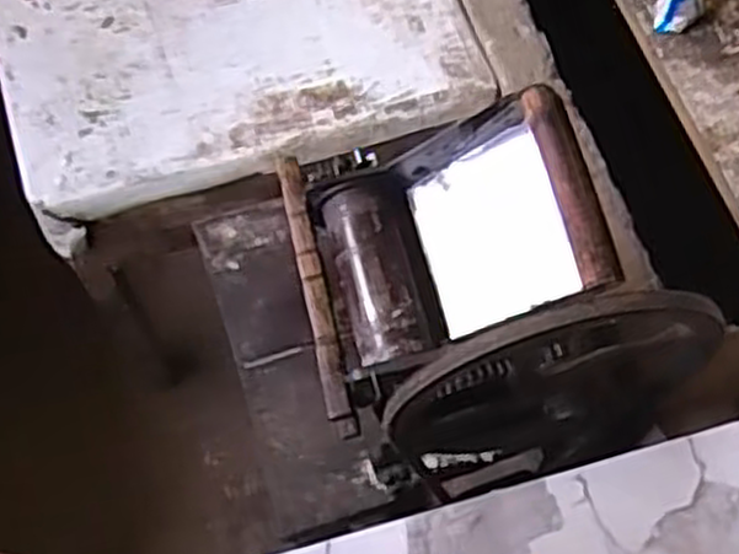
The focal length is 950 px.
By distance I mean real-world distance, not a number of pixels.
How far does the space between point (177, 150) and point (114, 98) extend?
106 mm

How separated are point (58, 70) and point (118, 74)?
0.213 feet

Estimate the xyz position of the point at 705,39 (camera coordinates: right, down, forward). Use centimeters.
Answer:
(40.0, -28.4, 109.4)

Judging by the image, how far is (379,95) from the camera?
111.6 centimetres

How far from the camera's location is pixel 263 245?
100.4 cm

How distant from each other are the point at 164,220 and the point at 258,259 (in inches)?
7.28

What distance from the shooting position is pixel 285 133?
1098mm

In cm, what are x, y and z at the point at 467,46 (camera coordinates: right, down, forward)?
(12.0, -28.0, 114.5)

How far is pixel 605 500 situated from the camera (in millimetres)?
655

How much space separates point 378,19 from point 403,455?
55.5 centimetres

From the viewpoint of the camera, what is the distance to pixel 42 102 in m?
1.113

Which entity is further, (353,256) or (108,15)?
(108,15)

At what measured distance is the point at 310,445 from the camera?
35.89 inches

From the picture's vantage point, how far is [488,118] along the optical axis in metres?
0.732

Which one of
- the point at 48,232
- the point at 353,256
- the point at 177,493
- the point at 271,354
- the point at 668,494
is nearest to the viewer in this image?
the point at 668,494

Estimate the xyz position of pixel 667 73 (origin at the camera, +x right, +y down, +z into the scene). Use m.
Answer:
(0.352, -0.242, 1.092)

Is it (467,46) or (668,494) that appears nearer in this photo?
(668,494)

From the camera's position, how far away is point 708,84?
1.072 m

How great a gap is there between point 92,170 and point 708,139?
68.5 centimetres

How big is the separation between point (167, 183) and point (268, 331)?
230mm

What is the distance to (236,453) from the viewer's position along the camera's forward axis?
58.59 inches

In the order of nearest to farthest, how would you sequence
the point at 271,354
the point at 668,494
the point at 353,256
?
the point at 668,494
the point at 353,256
the point at 271,354

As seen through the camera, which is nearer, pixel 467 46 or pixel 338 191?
pixel 338 191
